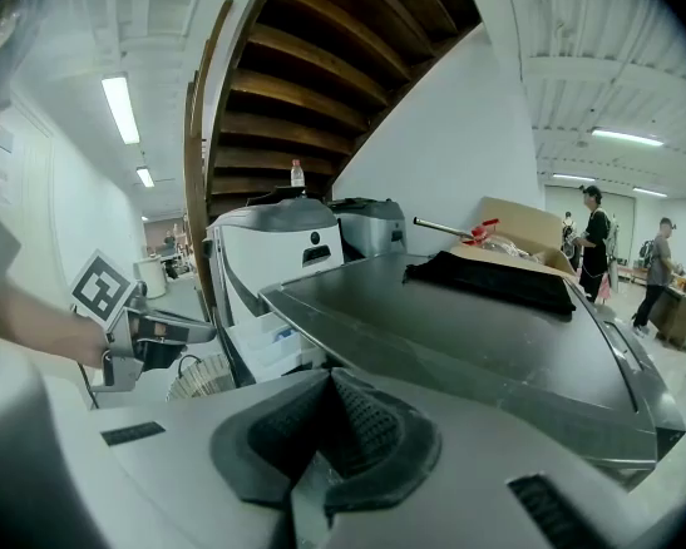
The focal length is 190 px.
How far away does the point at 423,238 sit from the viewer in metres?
1.50

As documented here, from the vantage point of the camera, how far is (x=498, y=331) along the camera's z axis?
19.5 centimetres

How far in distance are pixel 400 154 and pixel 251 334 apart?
64.37 inches

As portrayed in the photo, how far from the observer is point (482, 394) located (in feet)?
0.39

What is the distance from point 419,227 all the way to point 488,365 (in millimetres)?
1506

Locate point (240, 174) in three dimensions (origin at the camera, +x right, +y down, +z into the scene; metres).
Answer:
(-0.847, -0.832, 1.346)

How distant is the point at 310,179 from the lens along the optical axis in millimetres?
1828

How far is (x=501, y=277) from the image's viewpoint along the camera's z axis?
35.2 cm

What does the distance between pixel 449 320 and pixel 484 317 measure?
5.6 cm

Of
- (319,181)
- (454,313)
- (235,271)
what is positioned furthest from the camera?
(319,181)

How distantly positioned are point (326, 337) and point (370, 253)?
3.381 ft

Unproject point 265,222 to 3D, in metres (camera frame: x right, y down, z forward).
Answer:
(-0.272, -0.184, 0.624)

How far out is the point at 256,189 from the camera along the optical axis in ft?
4.92

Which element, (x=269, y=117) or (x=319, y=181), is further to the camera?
(x=319, y=181)

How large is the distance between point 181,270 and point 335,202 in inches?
215.01

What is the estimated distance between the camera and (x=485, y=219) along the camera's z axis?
3.472 feet

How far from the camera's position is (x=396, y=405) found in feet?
0.23

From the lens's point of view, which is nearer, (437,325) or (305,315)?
(437,325)

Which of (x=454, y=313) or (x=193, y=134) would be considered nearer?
(x=454, y=313)

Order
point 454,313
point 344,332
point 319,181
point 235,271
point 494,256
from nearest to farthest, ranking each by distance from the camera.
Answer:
point 344,332, point 454,313, point 494,256, point 235,271, point 319,181

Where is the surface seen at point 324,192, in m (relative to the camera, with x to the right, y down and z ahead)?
(-0.202, -0.904, 1.979)

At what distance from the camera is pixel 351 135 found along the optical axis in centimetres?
149.0

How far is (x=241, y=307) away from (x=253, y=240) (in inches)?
11.70
